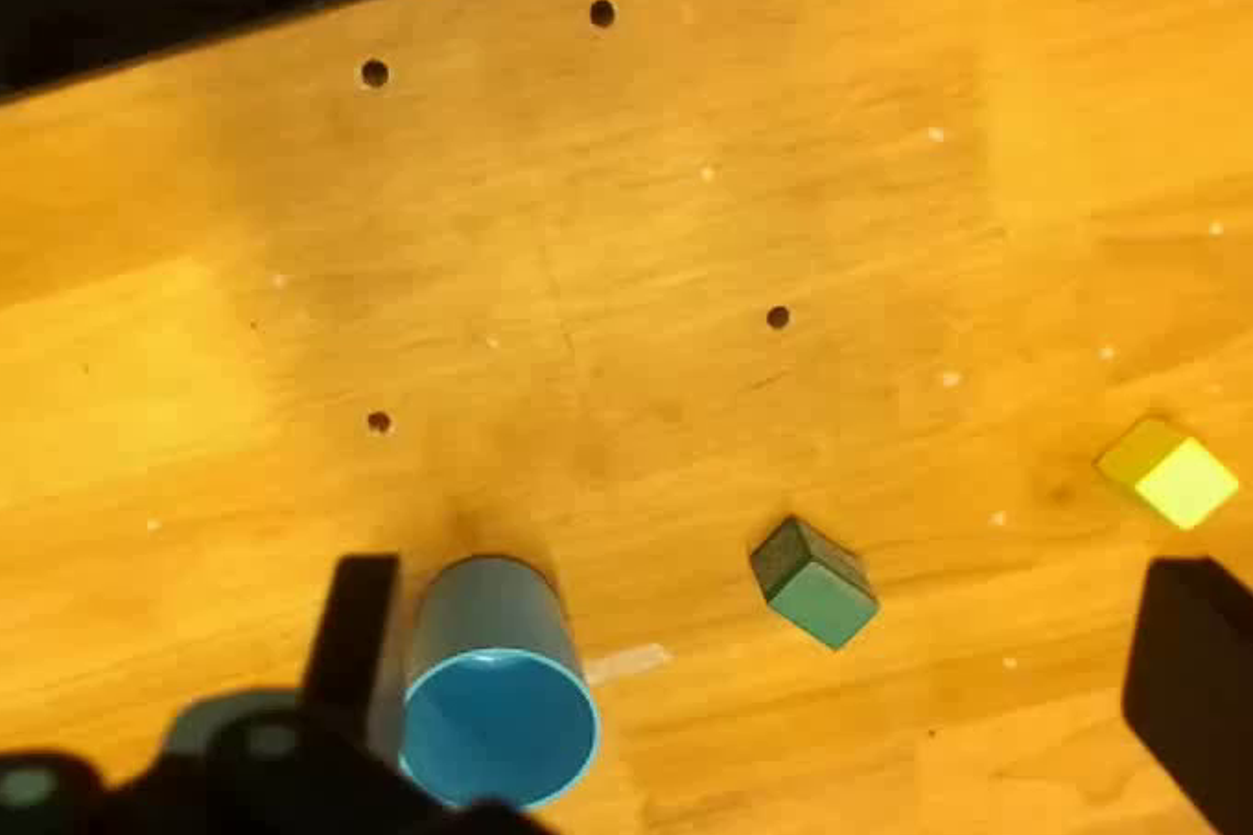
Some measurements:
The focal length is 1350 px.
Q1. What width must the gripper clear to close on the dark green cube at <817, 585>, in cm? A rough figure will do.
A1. 4 cm

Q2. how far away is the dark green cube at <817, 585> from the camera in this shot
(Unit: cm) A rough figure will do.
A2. 54 cm

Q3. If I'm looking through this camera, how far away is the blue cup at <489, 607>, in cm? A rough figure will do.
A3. 53 cm

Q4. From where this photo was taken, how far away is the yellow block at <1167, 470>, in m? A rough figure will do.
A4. 0.54 m

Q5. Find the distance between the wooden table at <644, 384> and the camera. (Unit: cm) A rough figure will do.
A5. 54 cm

